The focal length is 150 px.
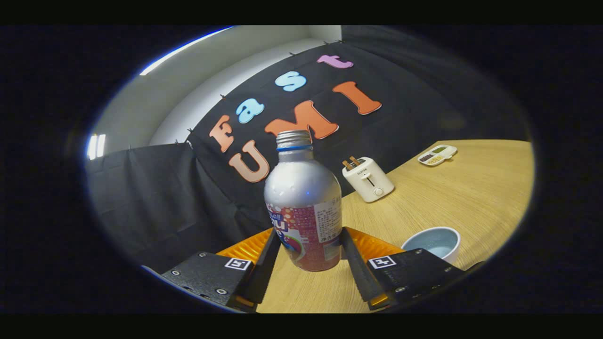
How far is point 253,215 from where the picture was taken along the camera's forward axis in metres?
1.257

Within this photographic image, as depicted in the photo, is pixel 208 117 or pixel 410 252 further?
pixel 208 117

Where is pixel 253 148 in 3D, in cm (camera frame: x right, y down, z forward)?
(-37.3, -22.5, 105.0)

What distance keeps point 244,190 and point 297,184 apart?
121.3 cm

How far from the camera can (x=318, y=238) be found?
11.3 cm

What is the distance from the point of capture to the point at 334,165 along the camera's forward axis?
895mm

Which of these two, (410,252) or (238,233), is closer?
(410,252)

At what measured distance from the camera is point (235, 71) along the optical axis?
1013mm

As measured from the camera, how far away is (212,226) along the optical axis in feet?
3.363

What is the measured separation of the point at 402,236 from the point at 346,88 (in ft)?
2.822

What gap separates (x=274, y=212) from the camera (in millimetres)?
113

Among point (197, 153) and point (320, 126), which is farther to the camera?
point (197, 153)

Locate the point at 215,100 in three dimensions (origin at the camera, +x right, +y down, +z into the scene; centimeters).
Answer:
(-87.2, -84.0, 114.1)

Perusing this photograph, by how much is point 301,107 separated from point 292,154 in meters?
0.860

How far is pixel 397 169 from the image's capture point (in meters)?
0.648

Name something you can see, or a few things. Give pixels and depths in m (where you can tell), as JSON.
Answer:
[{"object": "wooden table", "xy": [470, 197]}, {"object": "pale blue cup", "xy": [433, 242]}, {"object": "silver bottle", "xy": [304, 197], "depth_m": 0.104}, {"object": "small white divided snack tray", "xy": [437, 155]}, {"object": "white toaster", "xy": [369, 179], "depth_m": 0.494}]

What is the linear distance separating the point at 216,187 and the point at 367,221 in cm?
125.7

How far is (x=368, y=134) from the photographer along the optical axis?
0.775 meters
